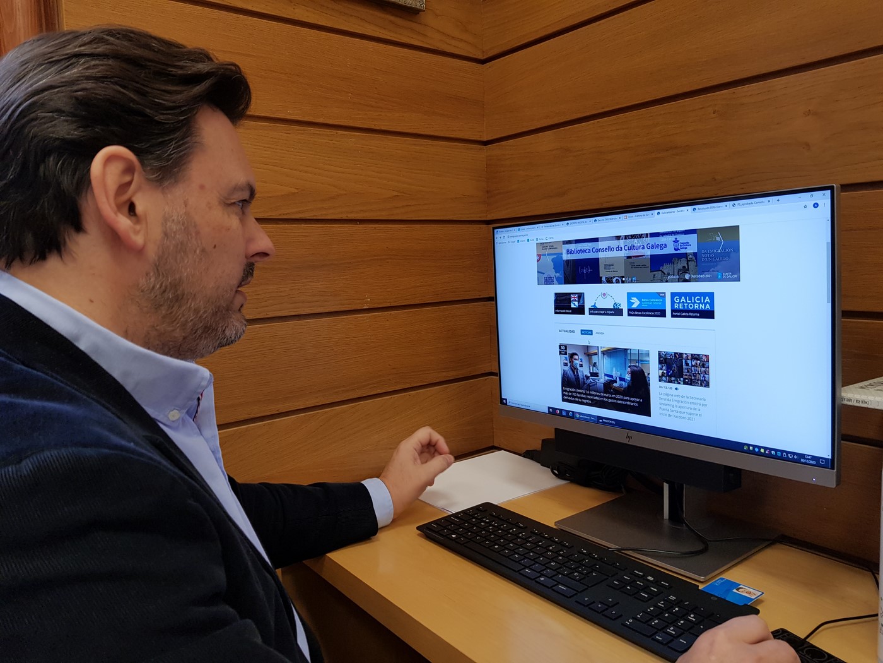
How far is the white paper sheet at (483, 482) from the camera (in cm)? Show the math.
Edge pixels: (420, 499), (541, 466)
True size ≈ 23.5 cm
Size in the image = √((541 − 420)² + (499 − 466)²) = 125 px
Focal length ≈ 660 px
Depth = focal length × true size ÷ size in the image = 660 × 23.5 ÷ 125 = 124.1 cm
